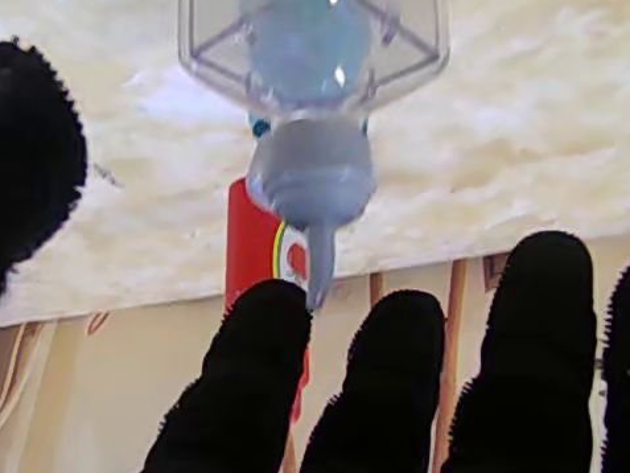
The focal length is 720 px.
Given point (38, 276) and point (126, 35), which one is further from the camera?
point (38, 276)

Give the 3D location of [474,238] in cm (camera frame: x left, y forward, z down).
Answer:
(-10.7, 49.5, 0.1)

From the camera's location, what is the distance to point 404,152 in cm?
38.1

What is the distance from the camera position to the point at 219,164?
15.20 inches

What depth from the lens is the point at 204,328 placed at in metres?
0.64

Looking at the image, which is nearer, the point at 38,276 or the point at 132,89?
the point at 132,89

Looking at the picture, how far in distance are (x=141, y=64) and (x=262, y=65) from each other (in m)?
0.18

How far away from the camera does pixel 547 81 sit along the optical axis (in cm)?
32.0

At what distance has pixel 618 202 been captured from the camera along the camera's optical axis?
0.44m

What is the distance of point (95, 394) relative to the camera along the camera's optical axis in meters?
0.65

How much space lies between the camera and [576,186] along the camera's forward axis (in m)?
0.42

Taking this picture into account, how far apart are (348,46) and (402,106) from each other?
0.689 feet

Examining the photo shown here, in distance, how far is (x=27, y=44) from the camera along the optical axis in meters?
0.28

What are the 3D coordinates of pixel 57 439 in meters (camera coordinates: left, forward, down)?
(0.234, 0.643, 0.183)

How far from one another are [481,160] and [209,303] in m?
0.34

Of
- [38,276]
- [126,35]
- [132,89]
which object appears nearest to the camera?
[126,35]

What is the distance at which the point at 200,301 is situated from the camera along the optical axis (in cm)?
65.6

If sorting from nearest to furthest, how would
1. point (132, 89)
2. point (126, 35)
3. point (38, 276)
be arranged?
point (126, 35)
point (132, 89)
point (38, 276)

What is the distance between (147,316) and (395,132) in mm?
387

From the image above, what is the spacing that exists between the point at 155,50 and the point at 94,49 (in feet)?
0.08

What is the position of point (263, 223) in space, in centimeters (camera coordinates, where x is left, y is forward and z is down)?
(2.9, 40.2, -0.7)

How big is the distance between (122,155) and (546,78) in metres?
0.21
